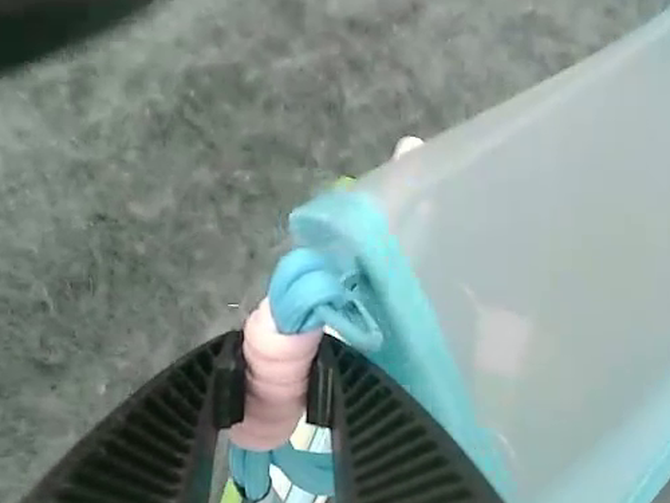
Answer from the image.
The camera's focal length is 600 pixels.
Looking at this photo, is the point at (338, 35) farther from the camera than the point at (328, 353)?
Yep
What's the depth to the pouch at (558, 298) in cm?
24.2 cm
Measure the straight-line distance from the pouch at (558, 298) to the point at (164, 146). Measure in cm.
16.5 cm
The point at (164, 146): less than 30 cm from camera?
Yep
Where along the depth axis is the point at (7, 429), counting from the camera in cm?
21.8 cm
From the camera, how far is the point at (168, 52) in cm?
23.8 cm
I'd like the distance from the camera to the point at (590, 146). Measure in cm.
26.0 cm
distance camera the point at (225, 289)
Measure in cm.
23.0 cm
